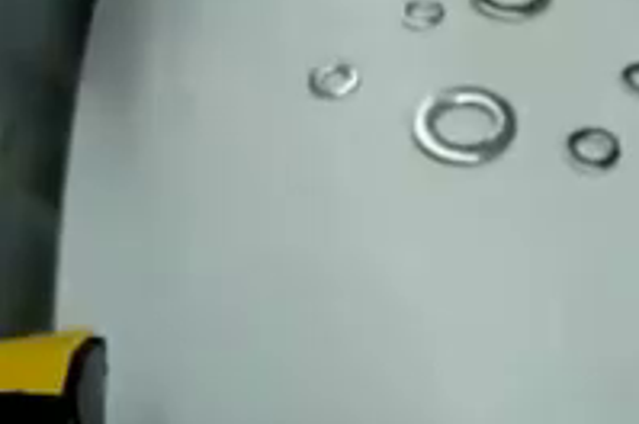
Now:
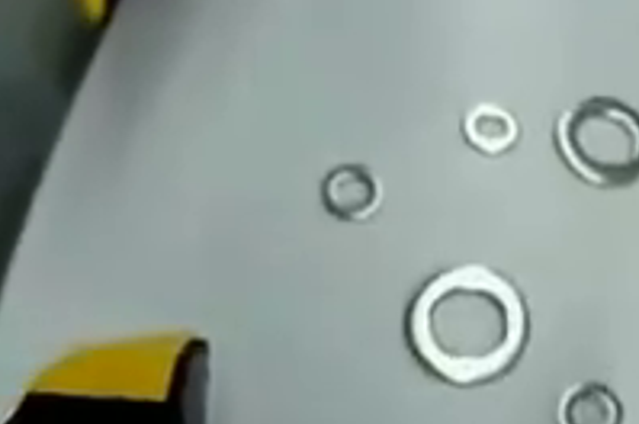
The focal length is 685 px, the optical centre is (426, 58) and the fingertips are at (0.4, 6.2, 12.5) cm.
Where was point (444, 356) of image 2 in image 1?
[453, 150]
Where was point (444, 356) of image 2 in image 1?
[453, 150]
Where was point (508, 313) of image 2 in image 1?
[491, 109]
